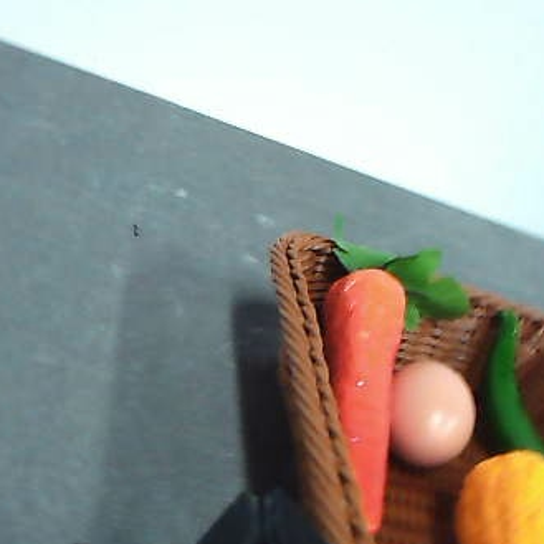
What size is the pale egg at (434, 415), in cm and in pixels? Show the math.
Physical size ≈ 5.1 cm
Edge pixels: (434, 361), (434, 465)
Apparent size = 465 - 361 = 104 px
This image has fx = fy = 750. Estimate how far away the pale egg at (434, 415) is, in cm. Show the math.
Distance from the camera = focal length · physical size / apparent size = 750 · 5.1 / 104 = 36.8 cm
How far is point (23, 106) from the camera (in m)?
0.565
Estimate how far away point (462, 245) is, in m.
0.696
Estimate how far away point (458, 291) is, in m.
0.412
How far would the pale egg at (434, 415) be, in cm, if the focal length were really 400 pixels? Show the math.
Distance from the camera = focal length · physical size / apparent size = 400 · 5.1 / 104 = 19.6 cm
